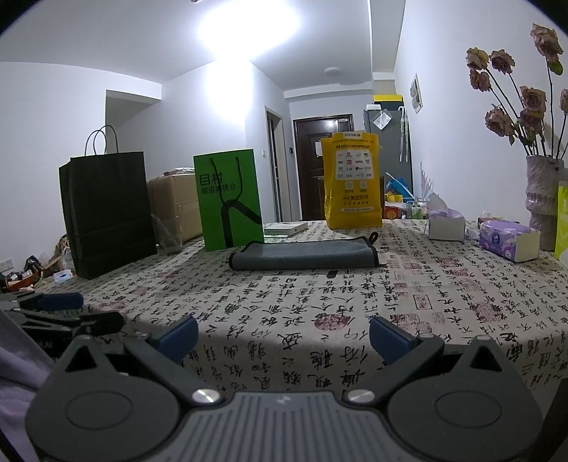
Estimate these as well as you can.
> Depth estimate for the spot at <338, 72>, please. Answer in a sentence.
It's about 3.56m away.
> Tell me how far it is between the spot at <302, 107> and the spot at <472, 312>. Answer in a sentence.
My estimate is 5.34m.
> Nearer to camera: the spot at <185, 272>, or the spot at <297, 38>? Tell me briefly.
The spot at <185, 272>, by the look of it.
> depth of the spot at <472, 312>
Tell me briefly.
Looks like 0.27m.
